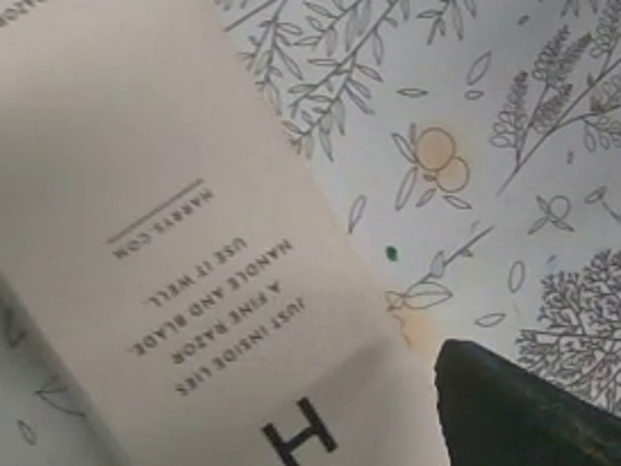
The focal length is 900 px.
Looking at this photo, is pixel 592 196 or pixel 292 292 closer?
pixel 292 292

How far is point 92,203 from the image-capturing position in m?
0.15

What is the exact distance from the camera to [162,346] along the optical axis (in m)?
0.15

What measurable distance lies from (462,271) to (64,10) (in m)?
0.11

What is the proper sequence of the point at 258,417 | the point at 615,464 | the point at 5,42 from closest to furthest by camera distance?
the point at 615,464, the point at 5,42, the point at 258,417

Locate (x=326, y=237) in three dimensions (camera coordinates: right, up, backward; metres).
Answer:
(0.003, -0.001, -0.165)

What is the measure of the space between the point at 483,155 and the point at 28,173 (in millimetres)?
114

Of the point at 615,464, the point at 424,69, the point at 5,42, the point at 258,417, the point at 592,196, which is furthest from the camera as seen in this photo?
the point at 592,196

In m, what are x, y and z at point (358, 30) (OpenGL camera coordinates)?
(0.010, 0.045, -0.202)

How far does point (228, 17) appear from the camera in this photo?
0.625 ft

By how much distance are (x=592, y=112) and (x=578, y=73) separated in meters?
0.01

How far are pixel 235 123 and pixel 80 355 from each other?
0.05 meters

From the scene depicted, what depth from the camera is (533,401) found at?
0.12 metres

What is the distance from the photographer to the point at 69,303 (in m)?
0.15

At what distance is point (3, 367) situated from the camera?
17.5 cm

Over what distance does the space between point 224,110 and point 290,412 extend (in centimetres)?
5.6

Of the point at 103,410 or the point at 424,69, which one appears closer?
the point at 103,410

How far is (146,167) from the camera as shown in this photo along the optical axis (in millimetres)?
150

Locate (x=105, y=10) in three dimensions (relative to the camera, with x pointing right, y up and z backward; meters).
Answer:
(-0.034, 0.037, -0.146)

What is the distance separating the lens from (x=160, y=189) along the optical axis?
0.497 feet

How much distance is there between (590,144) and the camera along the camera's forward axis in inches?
8.99

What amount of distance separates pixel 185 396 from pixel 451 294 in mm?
82
